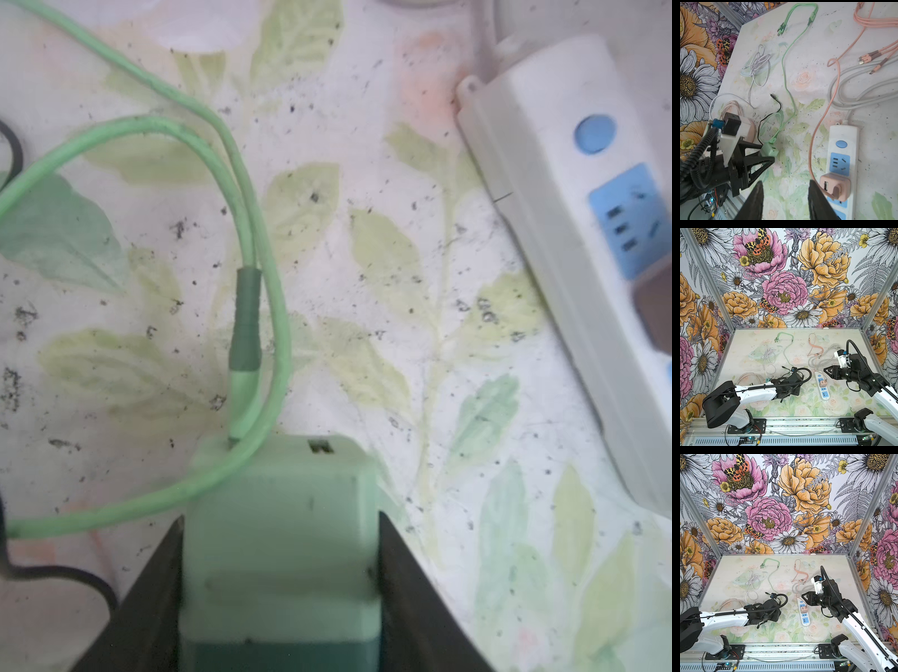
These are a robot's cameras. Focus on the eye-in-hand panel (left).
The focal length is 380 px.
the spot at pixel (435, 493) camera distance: 0.155m.
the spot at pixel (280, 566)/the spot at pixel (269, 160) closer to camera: The spot at pixel (280, 566).
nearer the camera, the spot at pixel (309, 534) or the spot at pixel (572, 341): The spot at pixel (309, 534).
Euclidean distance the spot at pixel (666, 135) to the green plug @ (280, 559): 0.261m.
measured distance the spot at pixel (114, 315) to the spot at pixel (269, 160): 0.077m.
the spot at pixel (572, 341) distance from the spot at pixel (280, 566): 0.151m.
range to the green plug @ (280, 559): 0.074m.
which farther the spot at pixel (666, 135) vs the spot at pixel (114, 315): The spot at pixel (666, 135).
